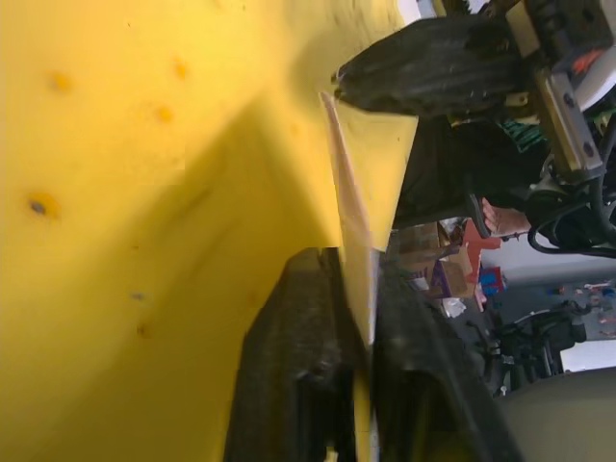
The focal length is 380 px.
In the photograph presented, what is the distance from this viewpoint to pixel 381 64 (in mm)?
129

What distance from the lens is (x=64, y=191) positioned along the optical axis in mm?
67

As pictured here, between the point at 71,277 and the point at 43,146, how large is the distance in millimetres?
23

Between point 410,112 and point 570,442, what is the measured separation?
0.170m

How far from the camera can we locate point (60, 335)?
2.45 inches

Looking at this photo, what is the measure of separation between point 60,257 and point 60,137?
0.022 meters

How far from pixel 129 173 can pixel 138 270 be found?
0.020 meters

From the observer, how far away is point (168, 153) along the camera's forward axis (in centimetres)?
8.8

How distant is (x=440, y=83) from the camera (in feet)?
0.440

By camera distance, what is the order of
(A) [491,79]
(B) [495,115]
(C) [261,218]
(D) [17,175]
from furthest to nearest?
(B) [495,115], (A) [491,79], (C) [261,218], (D) [17,175]

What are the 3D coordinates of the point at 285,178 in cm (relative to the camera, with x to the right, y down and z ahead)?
(-0.7, -1.8, 12.7)

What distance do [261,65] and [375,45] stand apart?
4.1cm

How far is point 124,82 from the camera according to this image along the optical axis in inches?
3.23

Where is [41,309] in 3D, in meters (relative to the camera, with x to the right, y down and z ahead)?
(-0.042, 0.013, 0.061)

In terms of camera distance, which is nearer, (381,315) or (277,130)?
(381,315)

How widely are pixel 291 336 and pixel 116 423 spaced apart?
1.37 inches

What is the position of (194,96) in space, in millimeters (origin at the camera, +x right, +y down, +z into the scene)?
(-29, -35, 99)

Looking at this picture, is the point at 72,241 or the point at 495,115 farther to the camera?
the point at 495,115

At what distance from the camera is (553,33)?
0.434ft

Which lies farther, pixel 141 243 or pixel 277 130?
pixel 277 130

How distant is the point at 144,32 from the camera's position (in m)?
0.089

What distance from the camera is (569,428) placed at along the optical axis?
18.1cm

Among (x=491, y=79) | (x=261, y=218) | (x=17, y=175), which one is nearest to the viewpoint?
(x=17, y=175)
